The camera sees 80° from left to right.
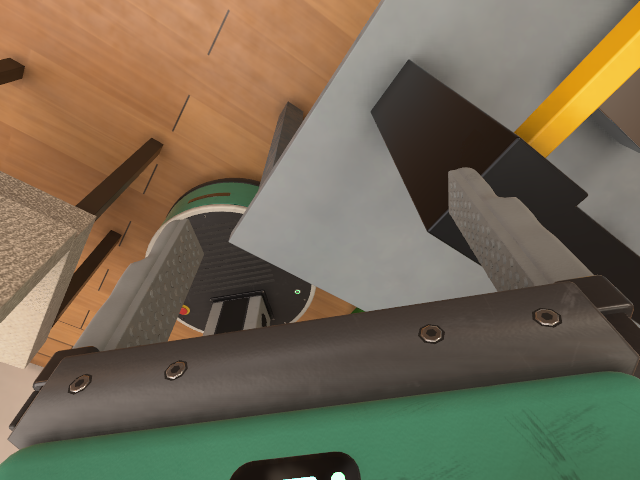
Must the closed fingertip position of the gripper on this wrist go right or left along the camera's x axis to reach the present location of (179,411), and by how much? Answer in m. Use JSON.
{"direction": "left", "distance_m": 0.024}

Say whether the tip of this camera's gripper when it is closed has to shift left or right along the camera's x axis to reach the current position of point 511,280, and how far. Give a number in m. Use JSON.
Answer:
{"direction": "right", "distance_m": 0.055}

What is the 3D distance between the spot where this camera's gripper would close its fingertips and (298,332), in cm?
9.2

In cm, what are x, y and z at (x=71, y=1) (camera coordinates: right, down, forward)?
(-69.9, -67.1, 106.3)

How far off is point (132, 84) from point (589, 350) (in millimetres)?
1385

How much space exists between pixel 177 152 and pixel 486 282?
1.080m

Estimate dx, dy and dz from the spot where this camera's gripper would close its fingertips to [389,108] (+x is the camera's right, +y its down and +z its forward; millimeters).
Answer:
(84, -146, 286)

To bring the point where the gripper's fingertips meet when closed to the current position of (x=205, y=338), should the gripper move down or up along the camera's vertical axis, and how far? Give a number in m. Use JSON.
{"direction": "down", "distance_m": 0.032}

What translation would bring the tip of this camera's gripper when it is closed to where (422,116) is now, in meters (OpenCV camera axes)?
(0.097, -0.105, 0.192)

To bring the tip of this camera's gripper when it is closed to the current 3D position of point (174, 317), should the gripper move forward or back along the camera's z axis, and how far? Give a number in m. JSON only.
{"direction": "back", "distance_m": 0.028}

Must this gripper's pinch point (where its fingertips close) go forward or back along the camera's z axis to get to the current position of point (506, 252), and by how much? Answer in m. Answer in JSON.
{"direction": "back", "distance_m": 0.057}

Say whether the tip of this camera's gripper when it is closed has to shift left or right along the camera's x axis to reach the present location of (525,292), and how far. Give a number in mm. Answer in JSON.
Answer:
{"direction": "right", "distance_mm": 41}

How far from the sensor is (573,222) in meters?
0.255

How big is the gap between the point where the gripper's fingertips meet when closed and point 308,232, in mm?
458

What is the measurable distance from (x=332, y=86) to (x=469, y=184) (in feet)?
1.323

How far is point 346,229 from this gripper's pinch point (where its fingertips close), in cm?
45.8

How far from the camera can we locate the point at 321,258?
0.652 meters

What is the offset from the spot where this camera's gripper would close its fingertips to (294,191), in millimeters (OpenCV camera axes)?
(-39, -64, 417)

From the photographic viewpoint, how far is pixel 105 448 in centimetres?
6.3

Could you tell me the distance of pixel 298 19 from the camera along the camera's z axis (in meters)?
1.095
